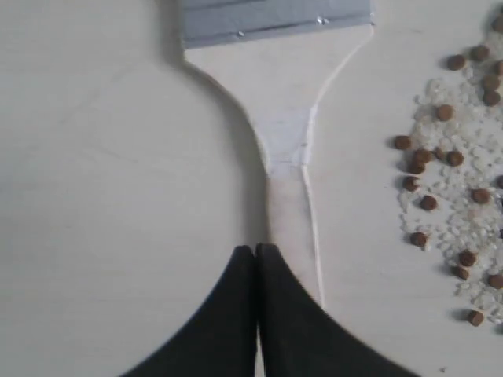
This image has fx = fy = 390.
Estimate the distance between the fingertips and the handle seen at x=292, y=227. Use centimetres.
My estimate: 8.0 centimetres.

